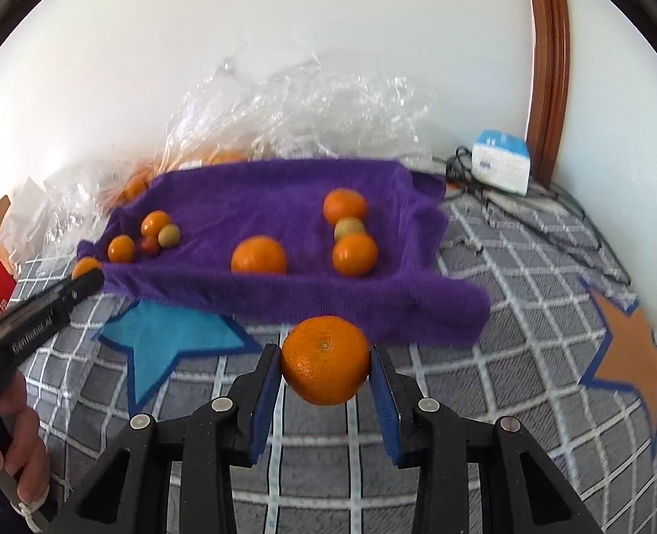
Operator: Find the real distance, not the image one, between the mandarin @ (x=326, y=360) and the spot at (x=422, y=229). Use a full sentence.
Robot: Between the mandarin @ (x=326, y=360) and the spot at (x=422, y=229), the distance is 15 cm.
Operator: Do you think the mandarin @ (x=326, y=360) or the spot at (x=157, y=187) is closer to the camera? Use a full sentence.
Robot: Of the mandarin @ (x=326, y=360) and the spot at (x=157, y=187), the shallower in depth is the mandarin @ (x=326, y=360).
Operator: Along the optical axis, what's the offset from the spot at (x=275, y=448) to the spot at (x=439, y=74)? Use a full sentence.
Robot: In this image, the spot at (x=439, y=74) is behind the spot at (x=275, y=448) by roughly 24 cm.
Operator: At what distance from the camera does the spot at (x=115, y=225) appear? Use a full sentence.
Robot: The spot at (x=115, y=225) has a depth from the camera of 26 cm.
